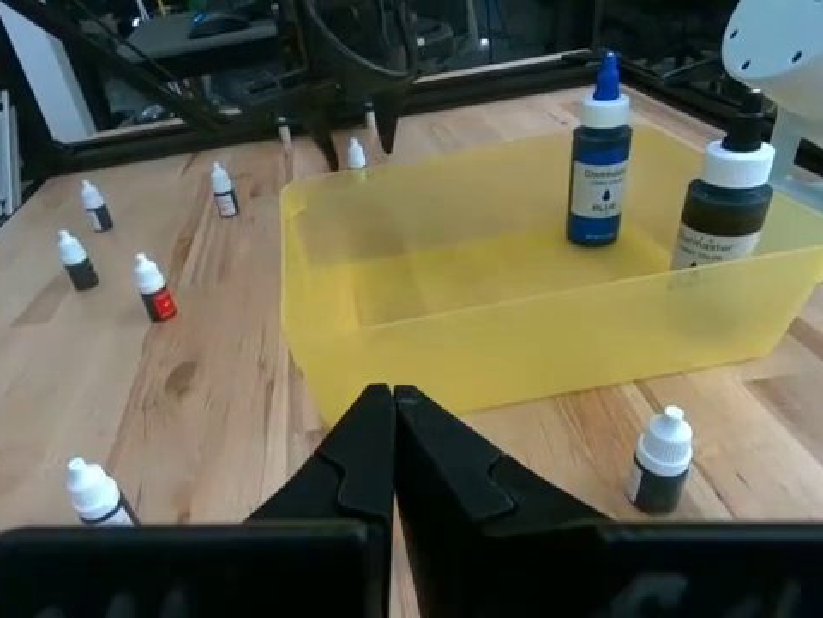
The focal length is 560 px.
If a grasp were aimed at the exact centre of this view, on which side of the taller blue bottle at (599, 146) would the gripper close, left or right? left
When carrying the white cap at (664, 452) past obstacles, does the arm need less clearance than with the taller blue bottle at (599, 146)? yes
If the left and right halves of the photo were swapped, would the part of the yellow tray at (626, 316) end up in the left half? yes
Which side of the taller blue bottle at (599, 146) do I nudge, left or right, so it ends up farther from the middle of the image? left
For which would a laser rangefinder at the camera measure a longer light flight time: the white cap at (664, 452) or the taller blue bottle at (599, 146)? the taller blue bottle
